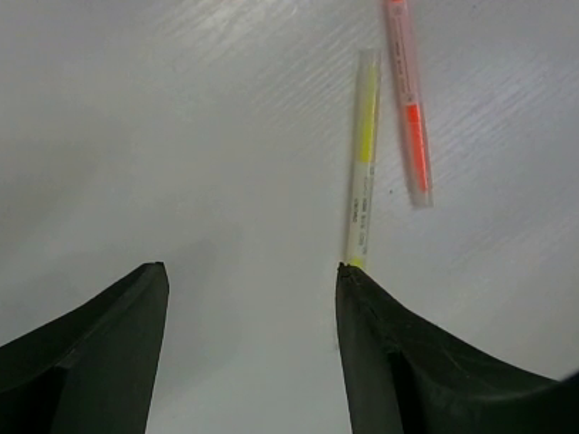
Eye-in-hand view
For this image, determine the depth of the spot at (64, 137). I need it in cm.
24.0 cm
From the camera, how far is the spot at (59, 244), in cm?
25.0 cm
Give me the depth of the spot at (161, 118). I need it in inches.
9.7 in
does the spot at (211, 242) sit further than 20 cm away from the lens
Yes
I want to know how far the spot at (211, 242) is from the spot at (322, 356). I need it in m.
0.087 m
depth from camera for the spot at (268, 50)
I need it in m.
0.251 m
